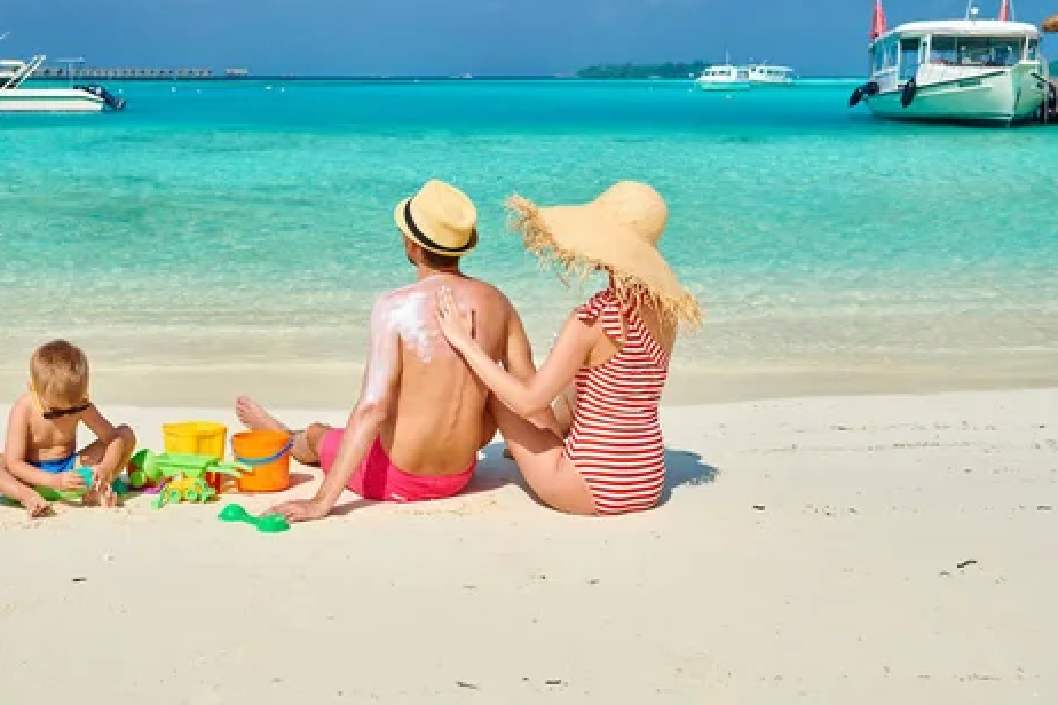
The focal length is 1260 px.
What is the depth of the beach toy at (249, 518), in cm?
420.7
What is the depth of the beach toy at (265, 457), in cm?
468.8
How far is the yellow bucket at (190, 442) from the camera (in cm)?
472.3
